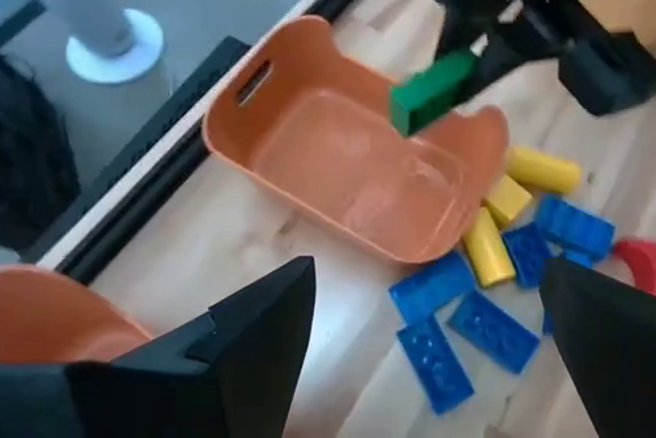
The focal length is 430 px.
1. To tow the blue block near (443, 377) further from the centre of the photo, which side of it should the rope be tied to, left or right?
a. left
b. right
b
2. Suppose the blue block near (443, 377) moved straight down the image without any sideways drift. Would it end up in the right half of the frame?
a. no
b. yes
b
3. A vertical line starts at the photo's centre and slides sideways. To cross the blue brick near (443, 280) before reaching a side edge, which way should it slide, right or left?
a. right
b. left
a
